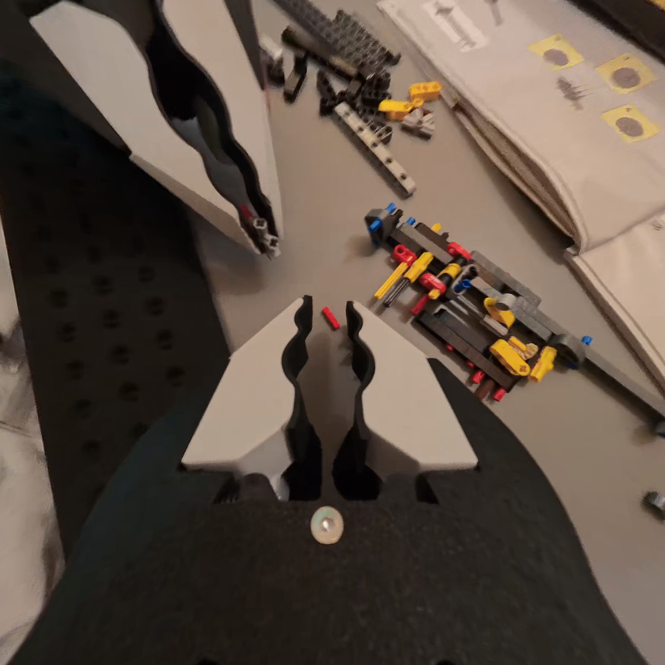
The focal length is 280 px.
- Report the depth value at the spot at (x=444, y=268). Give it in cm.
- ~17.0 cm.
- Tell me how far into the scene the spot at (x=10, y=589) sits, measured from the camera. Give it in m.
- ~0.116 m.
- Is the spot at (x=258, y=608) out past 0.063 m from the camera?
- No.
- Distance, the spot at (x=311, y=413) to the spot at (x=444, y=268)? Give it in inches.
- ~4.7 in.
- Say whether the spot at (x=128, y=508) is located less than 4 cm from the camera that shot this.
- No.
